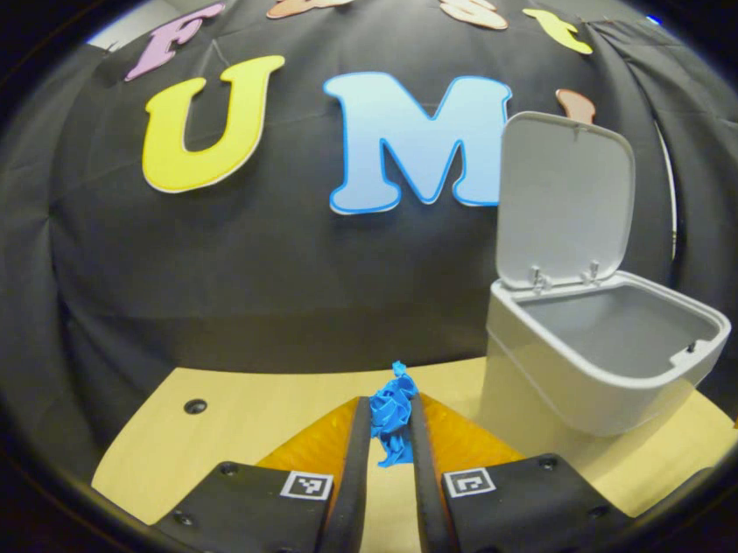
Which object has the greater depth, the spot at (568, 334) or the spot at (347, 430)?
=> The spot at (568, 334).
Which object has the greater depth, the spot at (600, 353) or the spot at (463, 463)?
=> The spot at (600, 353).
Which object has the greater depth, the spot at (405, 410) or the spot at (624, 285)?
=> The spot at (624, 285).
